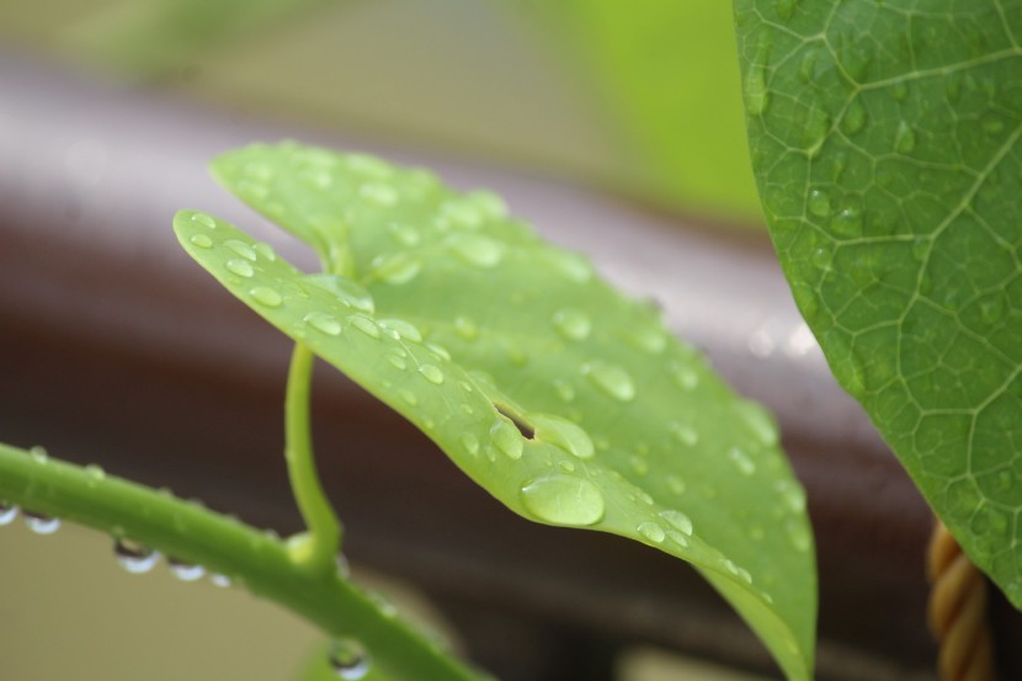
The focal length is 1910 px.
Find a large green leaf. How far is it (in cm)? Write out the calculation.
Location: (525, 371)
Opposite edges: (219, 159), (815, 597)
Size in the image = √((815 − 219)² + (597 − 159)²) = 740 px
True size ≈ 6.3 cm
Depth = focal length × true size / size in the image = 1910 × 6.3 / 740 = 16.3 cm
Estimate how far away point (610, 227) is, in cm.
23.1
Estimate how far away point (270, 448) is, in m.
0.22
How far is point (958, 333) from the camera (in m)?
0.14
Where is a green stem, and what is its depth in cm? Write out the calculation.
Location: (304, 471)
Opposite edges: (294, 345), (319, 569)
Size in the image = √((319 − 294)² + (569 − 345)²) = 225 px
True size ≈ 1.9 cm
Depth = focal length × true size / size in the image = 1910 × 1.9 / 225 = 16.1 cm
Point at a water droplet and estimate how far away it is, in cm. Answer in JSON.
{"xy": [564, 500], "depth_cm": 13.2}
